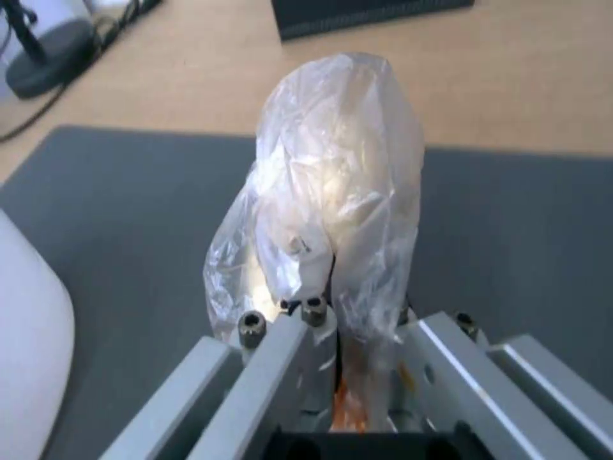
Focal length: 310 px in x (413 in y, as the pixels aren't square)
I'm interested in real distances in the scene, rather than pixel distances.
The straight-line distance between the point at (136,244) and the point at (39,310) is 77 millimeters.
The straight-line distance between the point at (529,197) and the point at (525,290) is 50 millimeters.
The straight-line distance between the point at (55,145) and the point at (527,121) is 499 millimeters.
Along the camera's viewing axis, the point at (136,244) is 262 millimeters out.
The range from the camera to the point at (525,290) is 168 millimeters.
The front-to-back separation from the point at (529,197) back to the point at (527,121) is 30 millimeters.
